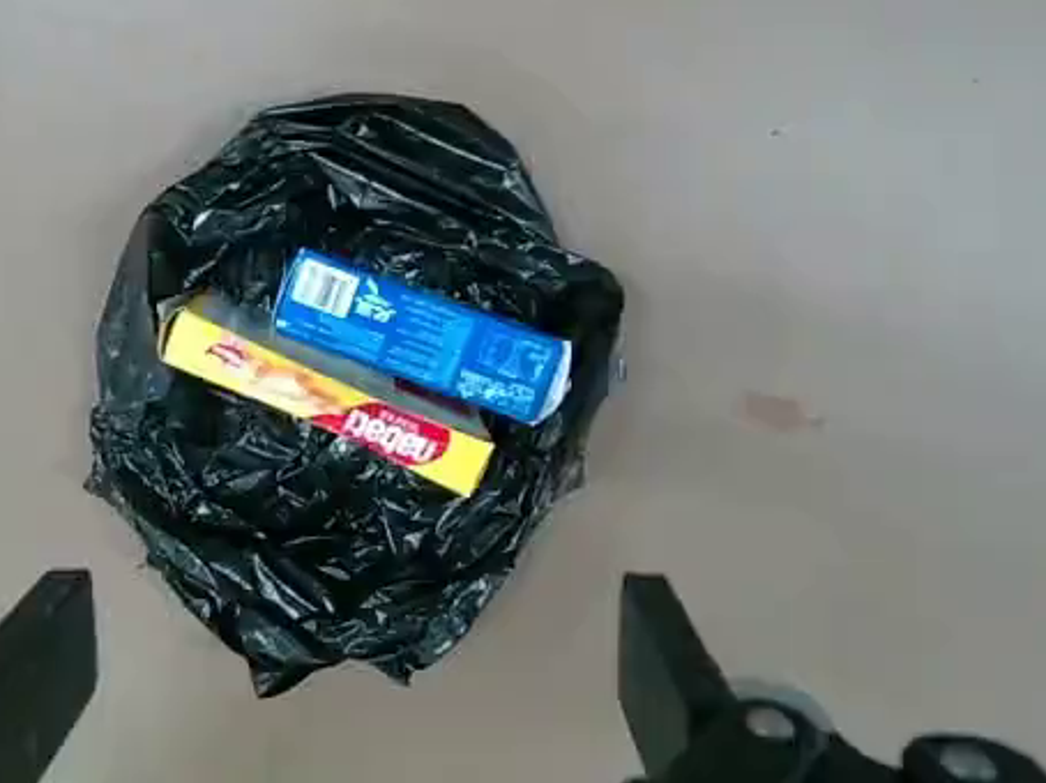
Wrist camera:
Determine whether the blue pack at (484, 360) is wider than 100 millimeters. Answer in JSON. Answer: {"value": false}
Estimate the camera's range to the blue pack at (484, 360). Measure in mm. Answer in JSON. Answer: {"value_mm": 553}
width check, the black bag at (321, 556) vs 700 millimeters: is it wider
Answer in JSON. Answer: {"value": false}
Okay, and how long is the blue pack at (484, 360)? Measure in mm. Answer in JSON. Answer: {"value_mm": 187}
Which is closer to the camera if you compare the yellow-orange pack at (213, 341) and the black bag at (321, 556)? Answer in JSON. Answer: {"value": "yellow-orange pack"}
